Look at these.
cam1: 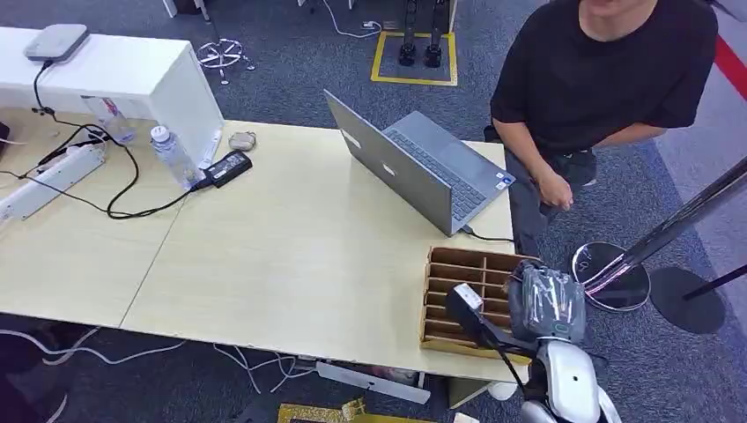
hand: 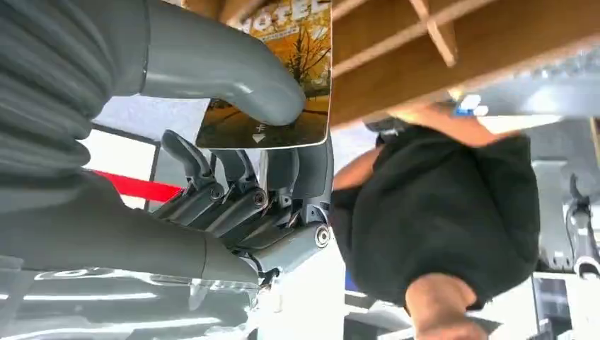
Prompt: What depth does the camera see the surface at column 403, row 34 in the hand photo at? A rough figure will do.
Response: 137 mm

